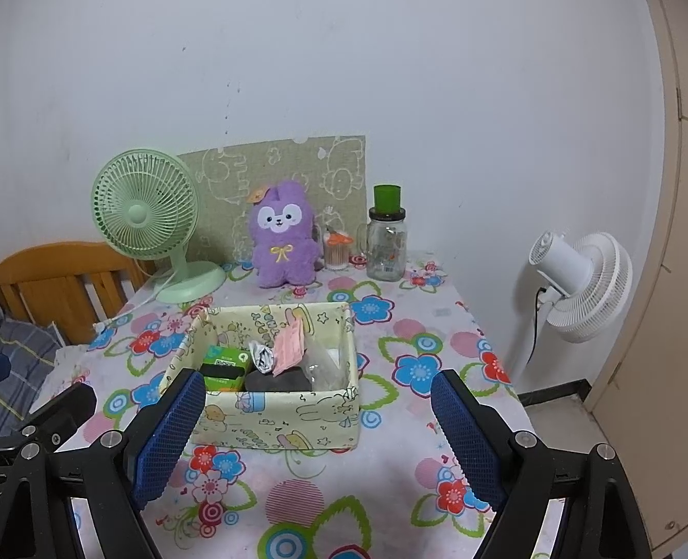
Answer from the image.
(1) Quick one: how much further out is the spot at pixel (478, 186) than the spot at pixel (264, 509)?
Solution: about 18.0 inches
(2) How far from the camera would you say the spot at pixel (448, 511) is?
Solution: about 9.3 inches
(3) Estimate how far from the lens the spot at pixel (91, 277) is.
Solution: about 28.4 inches
(4) Is the spot at pixel (280, 556) farther from the camera than the spot at pixel (131, 89), or is it the other way around?
Solution: the spot at pixel (131, 89)
